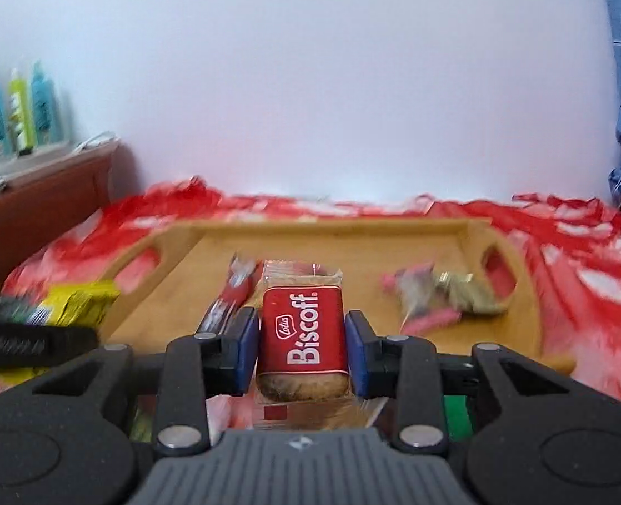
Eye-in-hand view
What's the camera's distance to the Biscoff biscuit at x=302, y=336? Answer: About 132 mm
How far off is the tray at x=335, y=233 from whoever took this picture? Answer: About 468 mm
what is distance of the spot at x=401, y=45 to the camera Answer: About 604 mm
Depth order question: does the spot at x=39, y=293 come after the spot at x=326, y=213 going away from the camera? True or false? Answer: False
